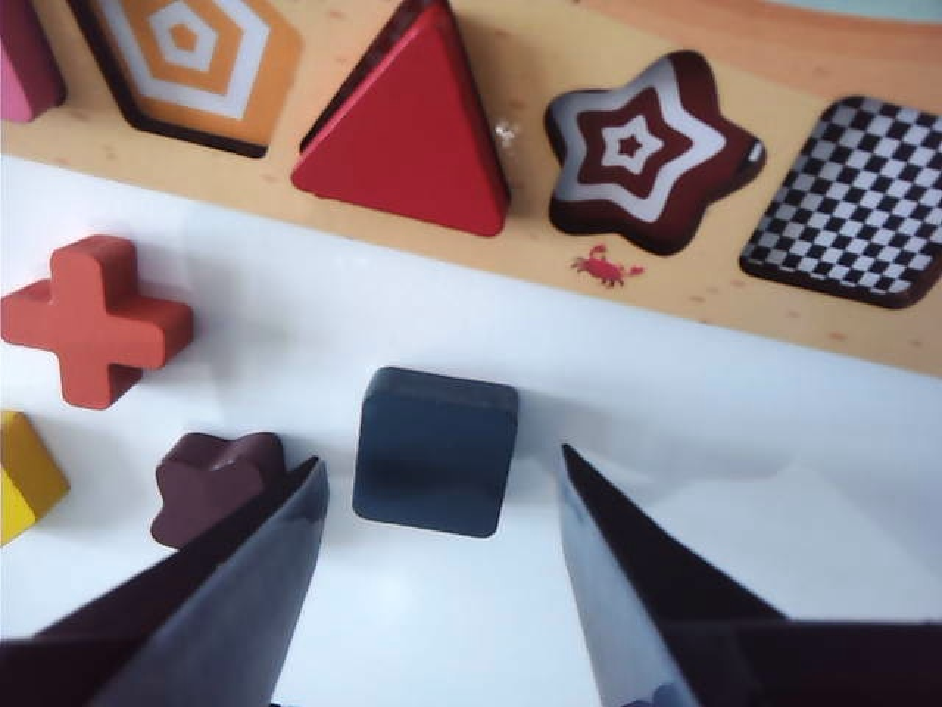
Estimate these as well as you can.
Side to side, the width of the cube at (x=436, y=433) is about 3.1 cm.
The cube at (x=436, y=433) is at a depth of 13.5 cm.
